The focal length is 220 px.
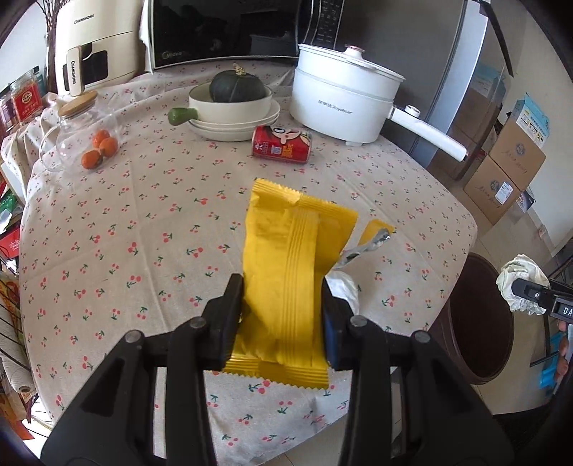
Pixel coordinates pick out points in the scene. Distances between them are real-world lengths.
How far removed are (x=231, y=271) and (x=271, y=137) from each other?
0.20m

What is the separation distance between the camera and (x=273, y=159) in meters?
0.33

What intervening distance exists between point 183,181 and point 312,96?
0.920ft

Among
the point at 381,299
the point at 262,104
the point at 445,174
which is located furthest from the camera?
the point at 445,174

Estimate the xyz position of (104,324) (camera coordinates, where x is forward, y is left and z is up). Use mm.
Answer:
(154, 173, -99)

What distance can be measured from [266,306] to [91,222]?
11.07 inches

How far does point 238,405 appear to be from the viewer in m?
0.14

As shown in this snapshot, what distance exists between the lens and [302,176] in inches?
12.59

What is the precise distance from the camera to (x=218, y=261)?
22.3 centimetres

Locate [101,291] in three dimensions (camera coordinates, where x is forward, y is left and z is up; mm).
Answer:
(173, 188, -71)

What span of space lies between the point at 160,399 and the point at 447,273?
0.36 meters

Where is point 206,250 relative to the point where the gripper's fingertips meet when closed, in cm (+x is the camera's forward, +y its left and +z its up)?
(9.8, 7.5, 0.9)

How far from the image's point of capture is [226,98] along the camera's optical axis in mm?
318

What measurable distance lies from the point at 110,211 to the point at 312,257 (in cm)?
28.1

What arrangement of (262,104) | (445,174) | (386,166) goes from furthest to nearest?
(445,174)
(386,166)
(262,104)

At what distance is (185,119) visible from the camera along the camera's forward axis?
298mm

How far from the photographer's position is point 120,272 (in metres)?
0.19

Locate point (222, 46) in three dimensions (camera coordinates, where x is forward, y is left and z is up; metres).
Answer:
(0.343, 0.116, 0.383)

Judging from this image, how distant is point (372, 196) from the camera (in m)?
0.32

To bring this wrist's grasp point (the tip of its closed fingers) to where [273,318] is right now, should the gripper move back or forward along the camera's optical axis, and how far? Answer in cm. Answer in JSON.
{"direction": "back", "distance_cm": 4.0}

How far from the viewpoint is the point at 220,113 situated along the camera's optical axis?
11.95 inches

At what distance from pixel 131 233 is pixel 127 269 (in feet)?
0.16

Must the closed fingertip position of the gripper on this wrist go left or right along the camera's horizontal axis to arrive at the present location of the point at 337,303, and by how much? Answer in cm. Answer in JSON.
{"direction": "right", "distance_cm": 2.7}

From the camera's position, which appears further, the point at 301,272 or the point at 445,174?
the point at 445,174

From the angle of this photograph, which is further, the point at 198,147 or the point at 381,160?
the point at 381,160

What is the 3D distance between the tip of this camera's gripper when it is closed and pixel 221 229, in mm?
136
